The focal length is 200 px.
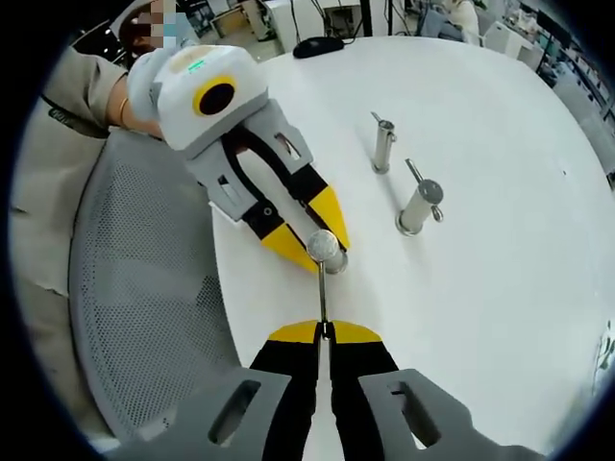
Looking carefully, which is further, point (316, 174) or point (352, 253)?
point (352, 253)

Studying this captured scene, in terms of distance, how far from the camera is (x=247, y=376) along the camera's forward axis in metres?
0.051

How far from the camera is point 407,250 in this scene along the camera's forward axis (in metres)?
0.172

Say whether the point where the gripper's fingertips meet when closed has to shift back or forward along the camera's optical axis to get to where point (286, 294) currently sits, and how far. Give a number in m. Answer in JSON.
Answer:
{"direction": "forward", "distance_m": 0.055}

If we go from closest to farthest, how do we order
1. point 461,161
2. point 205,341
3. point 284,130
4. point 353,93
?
1. point 284,130
2. point 461,161
3. point 205,341
4. point 353,93

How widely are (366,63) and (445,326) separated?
0.411 m

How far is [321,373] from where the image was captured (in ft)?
0.502

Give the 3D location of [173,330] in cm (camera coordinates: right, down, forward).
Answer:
(-17.3, 11.6, 17.4)

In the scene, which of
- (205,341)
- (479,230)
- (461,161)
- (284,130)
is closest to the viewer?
(284,130)

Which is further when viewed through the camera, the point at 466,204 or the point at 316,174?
the point at 466,204

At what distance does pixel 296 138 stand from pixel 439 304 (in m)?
0.183

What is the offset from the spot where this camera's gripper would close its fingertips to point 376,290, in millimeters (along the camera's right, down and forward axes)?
(45, -12, 42)

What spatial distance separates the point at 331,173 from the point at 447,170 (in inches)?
5.16

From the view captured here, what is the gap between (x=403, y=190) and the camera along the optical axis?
0.188 meters

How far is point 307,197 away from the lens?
14.2 cm

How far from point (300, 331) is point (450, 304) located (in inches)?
5.59

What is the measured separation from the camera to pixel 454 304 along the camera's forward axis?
0.149m

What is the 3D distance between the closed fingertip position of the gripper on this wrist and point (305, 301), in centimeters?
5.3

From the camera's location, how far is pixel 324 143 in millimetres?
221

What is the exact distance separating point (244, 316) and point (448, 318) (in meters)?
0.195

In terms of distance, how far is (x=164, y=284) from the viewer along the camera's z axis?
18.5cm

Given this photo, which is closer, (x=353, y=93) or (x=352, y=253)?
(x=352, y=253)

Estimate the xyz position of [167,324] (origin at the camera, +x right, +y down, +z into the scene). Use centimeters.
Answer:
(-17.7, 10.7, 17.0)

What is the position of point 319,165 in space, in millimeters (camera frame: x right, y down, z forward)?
(0, -73, 213)

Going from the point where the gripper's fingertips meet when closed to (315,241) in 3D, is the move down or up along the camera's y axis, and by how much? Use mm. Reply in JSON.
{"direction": "up", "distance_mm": 57}

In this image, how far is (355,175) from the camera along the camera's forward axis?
20.2 centimetres

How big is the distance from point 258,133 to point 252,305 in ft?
0.504
